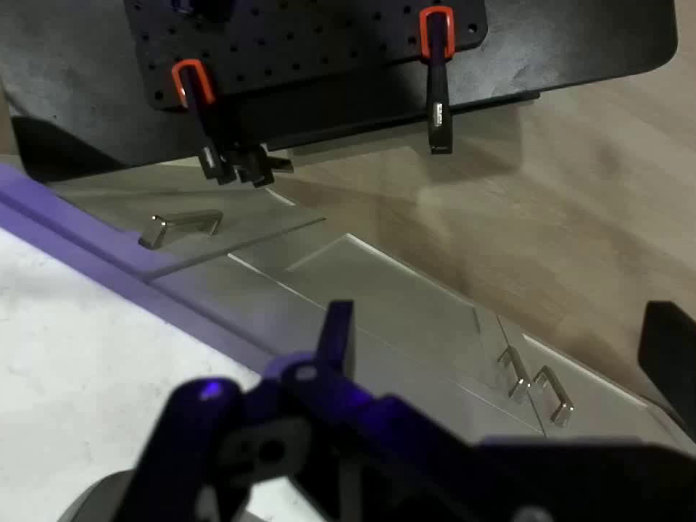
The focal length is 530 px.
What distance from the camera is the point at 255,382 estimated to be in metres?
0.37

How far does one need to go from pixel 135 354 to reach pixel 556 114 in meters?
1.11

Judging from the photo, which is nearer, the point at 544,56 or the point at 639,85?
the point at 544,56

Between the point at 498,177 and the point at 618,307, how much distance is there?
44.6 centimetres

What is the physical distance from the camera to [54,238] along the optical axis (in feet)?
1.40

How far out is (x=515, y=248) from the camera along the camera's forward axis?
1.29 metres

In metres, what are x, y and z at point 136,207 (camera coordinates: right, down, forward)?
(-0.233, -0.059, 0.616)

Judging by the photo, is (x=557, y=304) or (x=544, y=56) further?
(x=557, y=304)

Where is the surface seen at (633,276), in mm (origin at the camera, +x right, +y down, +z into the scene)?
(702, 39, 1253)

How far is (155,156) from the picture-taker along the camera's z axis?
1.745ft

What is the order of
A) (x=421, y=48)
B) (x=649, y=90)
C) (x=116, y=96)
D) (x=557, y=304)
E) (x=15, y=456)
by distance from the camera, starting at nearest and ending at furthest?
1. (x=15, y=456)
2. (x=421, y=48)
3. (x=116, y=96)
4. (x=649, y=90)
5. (x=557, y=304)

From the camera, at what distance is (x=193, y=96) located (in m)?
0.48

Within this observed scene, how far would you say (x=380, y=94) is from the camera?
49.5 cm

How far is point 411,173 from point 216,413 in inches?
48.65

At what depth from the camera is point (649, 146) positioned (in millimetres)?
1173

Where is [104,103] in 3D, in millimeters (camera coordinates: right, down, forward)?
(-231, -151, 535)

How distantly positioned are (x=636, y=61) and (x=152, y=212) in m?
0.53

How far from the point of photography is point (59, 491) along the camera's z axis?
1.338 ft

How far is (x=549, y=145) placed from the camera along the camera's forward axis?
1222mm

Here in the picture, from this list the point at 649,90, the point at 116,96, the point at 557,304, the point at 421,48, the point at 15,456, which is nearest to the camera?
the point at 15,456

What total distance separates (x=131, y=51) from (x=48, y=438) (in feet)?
1.14

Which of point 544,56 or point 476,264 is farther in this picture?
point 476,264

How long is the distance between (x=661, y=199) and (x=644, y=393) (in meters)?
0.49
